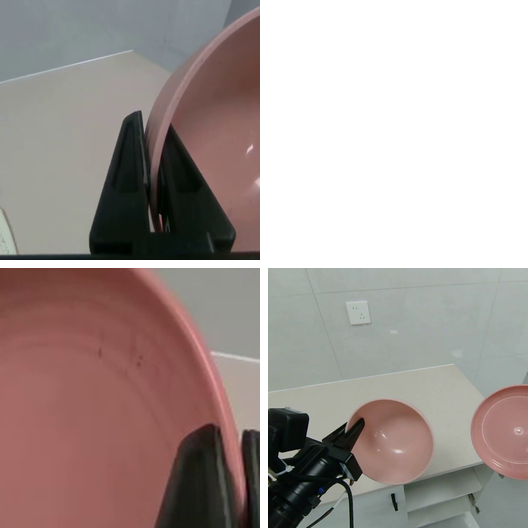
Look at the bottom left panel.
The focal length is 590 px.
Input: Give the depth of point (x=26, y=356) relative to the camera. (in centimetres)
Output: 19.8 cm
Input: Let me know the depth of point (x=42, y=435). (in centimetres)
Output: 18.8 cm
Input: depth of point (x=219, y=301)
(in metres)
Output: 0.808 m
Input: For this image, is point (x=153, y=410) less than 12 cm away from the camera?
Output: no
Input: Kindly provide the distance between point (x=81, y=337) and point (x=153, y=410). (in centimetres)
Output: 3.8 cm
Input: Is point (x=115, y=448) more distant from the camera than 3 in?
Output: yes
